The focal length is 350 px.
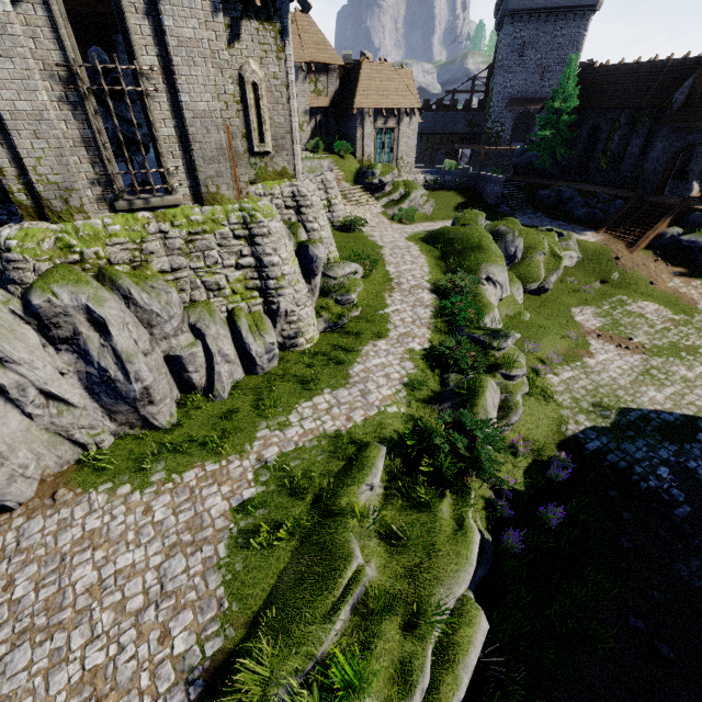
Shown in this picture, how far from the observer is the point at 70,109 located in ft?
27.8

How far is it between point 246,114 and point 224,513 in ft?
43.6

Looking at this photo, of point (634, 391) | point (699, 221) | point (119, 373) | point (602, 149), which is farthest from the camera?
point (602, 149)

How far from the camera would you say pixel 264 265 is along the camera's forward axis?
11797mm

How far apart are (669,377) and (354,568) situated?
16626mm

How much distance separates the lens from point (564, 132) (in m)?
33.2

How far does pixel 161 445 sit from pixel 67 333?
12.2ft

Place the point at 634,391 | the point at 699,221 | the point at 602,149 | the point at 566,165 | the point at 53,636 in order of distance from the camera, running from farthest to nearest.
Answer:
the point at 566,165, the point at 602,149, the point at 699,221, the point at 634,391, the point at 53,636

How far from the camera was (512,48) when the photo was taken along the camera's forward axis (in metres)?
44.9

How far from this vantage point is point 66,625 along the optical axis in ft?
22.0

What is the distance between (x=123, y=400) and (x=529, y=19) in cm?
6066

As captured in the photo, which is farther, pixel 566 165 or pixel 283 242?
pixel 566 165

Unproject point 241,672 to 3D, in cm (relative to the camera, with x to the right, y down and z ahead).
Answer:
(-167, 492, 537)

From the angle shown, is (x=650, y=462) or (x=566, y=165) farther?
(x=566, y=165)

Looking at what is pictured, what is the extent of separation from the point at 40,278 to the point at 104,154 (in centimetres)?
357

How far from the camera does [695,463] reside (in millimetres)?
11664

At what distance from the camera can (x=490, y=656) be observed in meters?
7.79

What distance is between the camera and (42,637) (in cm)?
659

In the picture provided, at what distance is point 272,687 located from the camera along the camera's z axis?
17.8 feet

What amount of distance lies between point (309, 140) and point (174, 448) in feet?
95.3

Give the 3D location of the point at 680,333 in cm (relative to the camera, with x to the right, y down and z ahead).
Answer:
(1726, -89, 1838)

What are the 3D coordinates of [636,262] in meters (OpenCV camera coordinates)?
(19.41, -6.00, 23.84)

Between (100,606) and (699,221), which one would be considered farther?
(699,221)
